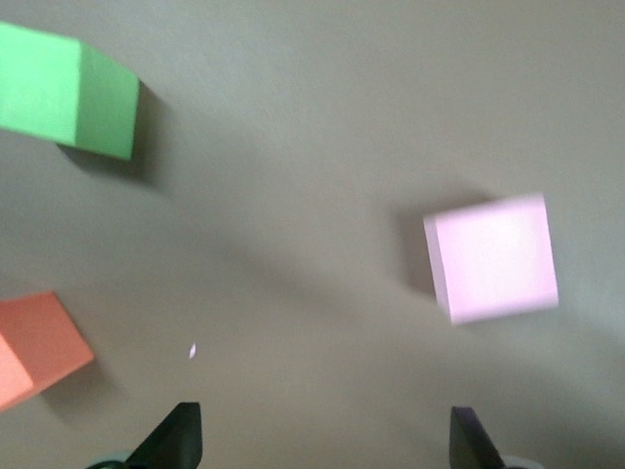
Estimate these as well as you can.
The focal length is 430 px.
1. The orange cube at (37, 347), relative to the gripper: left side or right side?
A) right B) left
B
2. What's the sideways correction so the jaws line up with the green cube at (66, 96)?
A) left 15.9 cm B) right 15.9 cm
A
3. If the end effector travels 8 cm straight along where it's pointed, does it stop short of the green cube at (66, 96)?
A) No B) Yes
B
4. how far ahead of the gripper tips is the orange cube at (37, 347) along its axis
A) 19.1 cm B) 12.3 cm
B
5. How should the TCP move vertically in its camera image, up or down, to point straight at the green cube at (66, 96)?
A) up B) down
A
